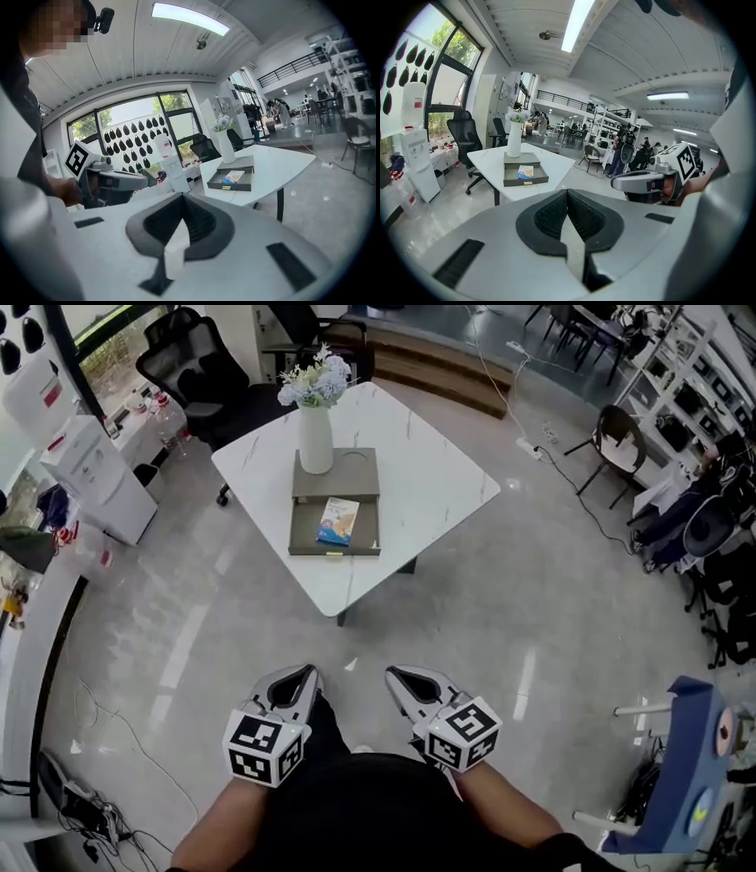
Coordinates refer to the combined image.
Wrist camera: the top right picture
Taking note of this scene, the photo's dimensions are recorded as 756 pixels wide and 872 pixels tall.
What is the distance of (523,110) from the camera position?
0.521m

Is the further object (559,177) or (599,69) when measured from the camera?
(599,69)

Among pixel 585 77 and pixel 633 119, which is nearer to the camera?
pixel 585 77

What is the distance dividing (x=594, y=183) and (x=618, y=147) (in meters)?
1.133

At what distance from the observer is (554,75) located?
2382mm

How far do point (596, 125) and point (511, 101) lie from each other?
11.565ft

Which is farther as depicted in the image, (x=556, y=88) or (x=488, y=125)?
(x=556, y=88)

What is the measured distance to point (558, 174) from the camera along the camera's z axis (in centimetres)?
59.8

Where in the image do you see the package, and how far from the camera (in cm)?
(525, 172), 48.0 cm

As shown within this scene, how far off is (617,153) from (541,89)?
5306 millimetres

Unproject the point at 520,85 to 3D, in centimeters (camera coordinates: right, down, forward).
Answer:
(-251.4, -342.1, 390.6)

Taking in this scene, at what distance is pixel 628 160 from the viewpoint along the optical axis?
1998 mm

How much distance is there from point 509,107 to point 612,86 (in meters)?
3.501

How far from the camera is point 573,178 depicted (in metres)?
1.951

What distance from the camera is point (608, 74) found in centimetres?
201.3

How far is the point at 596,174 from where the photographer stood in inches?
94.25

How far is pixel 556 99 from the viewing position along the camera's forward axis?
15.967 feet

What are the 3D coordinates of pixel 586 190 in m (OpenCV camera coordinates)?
(0.392, 0.842, 1.664)
